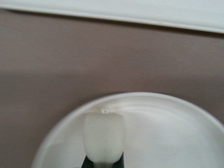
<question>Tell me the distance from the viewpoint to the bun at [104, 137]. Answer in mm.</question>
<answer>~140 millimetres</answer>
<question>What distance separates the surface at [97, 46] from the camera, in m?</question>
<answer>~0.181 metres</answer>
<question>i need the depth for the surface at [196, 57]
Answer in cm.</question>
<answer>~17.5 centimetres</answer>
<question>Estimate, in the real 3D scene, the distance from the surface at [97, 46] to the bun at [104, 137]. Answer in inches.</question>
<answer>~3.4 inches</answer>
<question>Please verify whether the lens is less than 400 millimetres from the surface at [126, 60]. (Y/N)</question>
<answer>Y</answer>
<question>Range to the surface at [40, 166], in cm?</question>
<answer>~17.5 centimetres</answer>
